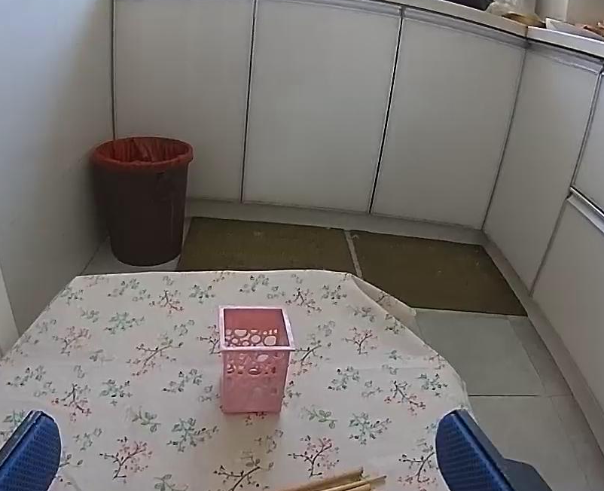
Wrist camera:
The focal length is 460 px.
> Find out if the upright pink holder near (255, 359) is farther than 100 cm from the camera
nope
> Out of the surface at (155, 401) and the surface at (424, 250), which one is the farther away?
the surface at (424, 250)
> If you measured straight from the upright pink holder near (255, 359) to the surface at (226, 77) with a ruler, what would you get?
around 99.8 cm
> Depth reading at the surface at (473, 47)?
around 122.9 cm
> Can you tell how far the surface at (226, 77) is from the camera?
around 125.4 cm
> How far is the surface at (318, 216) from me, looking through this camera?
around 150.8 cm
